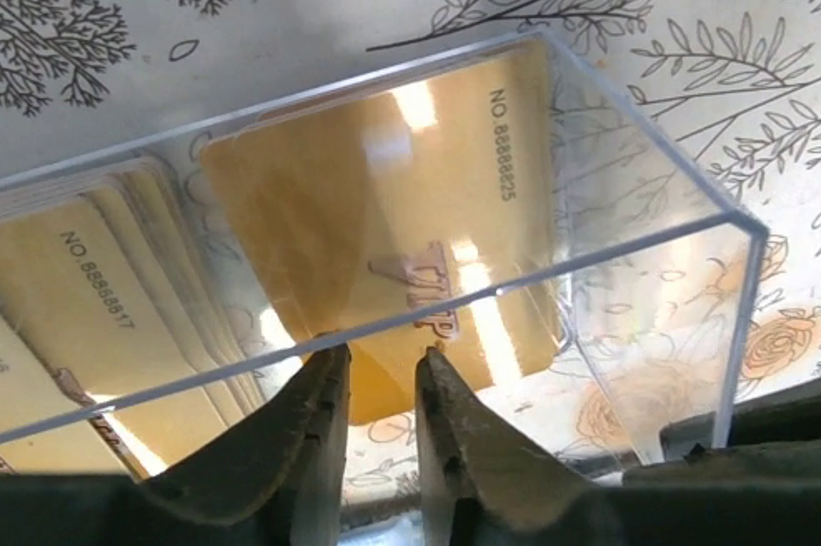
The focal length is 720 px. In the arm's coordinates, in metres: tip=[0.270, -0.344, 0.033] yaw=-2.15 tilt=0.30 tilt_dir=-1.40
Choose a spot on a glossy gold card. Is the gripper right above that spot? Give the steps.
Glossy gold card: pixel (383, 192)
Where the gripper would land: (371, 330)
Offset right in the picture ~ 0.004 m
Offset up in the picture ~ 0.032 m
Picture right, in the arm's axes = (cos(yaw), sin(yaw)) = (cos(-2.15), sin(-2.15)) = (-0.547, -0.837)
Picture up, in the arm's axes = (-sin(yaw), cos(yaw)) = (0.837, -0.547)
Move = offset right * picture right + offset up * picture up = 0.004 * (-0.547, -0.837) + 0.032 * (0.837, -0.547) = (0.025, -0.021) m
New position = tip + move = (0.270, -0.344) + (0.025, -0.021) = (0.295, -0.365) m
Distance to move = sqrt(0.025**2 + (-0.021)**2) = 0.033 m
Lined up (within 0.02 m)? 0.033 >= 0.02, so no
